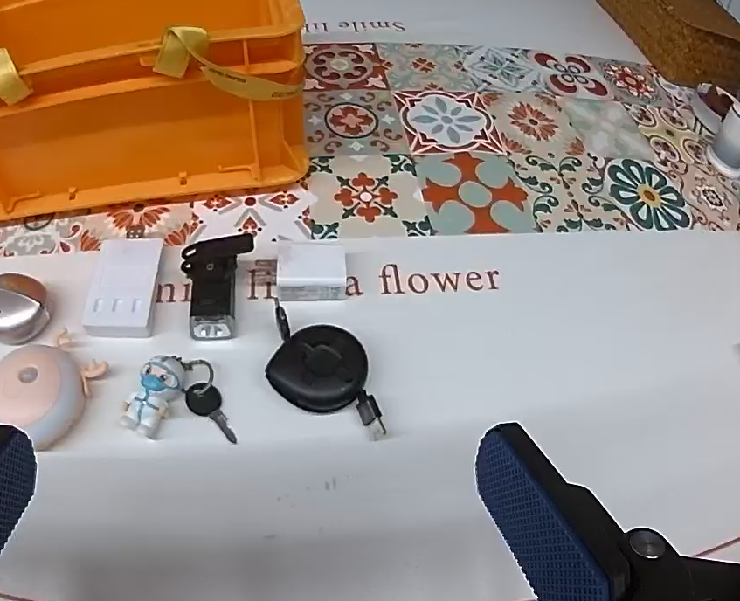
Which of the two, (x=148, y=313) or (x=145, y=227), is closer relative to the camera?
(x=148, y=313)

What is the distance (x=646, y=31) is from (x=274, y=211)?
23.54 inches

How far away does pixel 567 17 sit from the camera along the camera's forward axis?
0.674 meters

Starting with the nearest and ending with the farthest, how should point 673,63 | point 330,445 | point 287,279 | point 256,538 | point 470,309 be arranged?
1. point 256,538
2. point 330,445
3. point 287,279
4. point 470,309
5. point 673,63

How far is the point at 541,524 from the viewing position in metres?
0.090

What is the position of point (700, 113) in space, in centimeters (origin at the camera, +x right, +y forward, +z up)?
(43.3, 56.2, 22.2)

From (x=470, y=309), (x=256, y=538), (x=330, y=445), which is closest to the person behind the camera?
(x=256, y=538)

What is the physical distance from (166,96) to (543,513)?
34.6 cm

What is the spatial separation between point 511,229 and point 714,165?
12.27 inches

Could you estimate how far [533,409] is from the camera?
1.100 ft

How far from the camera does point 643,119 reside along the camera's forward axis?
21.17 inches

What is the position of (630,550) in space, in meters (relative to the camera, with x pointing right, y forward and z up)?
(0.046, 0.076, -0.041)

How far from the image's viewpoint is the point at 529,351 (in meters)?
0.359

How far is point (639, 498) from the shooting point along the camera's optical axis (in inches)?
12.00

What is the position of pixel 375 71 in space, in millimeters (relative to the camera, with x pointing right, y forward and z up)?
(13, 532, 239)

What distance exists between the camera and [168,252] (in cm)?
37.8

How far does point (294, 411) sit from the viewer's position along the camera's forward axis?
12.58 inches

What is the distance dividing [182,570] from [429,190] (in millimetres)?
331

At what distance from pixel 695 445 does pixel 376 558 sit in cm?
23.9

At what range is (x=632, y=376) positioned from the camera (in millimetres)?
354

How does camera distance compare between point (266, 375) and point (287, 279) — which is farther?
point (287, 279)

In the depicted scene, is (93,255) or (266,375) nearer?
(266,375)
